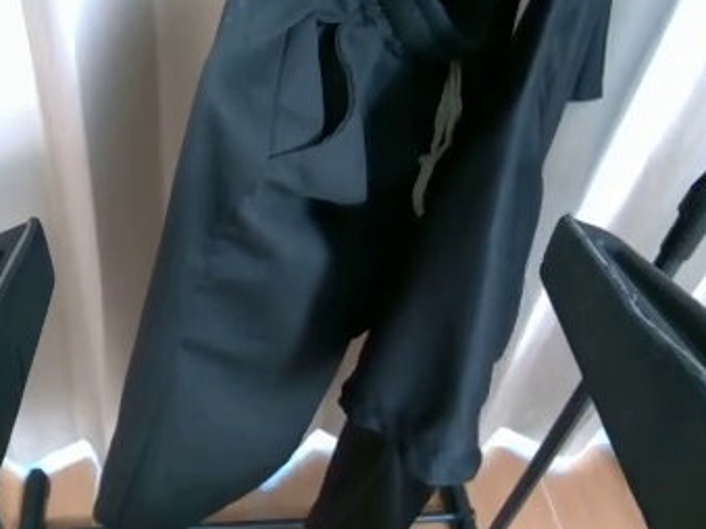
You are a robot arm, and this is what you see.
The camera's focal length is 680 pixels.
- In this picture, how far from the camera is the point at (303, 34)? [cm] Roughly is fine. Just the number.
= 27
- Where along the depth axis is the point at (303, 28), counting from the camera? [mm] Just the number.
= 271
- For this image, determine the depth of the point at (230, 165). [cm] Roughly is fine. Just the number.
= 26
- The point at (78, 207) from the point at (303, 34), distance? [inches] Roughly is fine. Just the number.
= 23
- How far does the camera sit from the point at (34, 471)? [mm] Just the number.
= 1235
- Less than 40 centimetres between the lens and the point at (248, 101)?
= Yes
